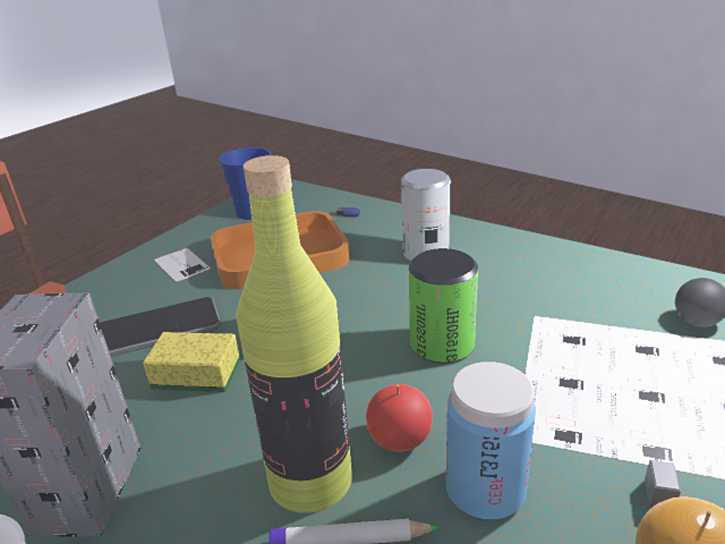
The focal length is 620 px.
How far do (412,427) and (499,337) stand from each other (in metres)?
0.22

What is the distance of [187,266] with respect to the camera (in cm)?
91.3

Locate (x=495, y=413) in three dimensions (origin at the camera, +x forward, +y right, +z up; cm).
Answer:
(45.6, 9.8, -10.4)

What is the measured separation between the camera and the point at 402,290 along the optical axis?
827mm

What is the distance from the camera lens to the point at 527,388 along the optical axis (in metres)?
0.48

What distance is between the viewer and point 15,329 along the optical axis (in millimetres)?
472

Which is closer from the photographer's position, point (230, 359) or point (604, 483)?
point (604, 483)

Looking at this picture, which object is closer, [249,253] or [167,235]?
[249,253]

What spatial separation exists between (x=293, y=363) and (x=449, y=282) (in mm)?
239

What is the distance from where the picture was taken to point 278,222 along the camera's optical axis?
41.7 cm

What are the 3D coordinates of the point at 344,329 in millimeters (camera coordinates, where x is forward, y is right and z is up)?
(759, -21, -70)

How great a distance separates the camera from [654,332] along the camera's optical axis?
0.72 m

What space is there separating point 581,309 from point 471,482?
1.149 feet

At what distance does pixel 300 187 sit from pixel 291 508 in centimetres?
71.8

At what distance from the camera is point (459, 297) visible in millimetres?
647

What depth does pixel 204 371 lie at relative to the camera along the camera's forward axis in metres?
0.66

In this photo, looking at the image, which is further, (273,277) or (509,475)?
(509,475)
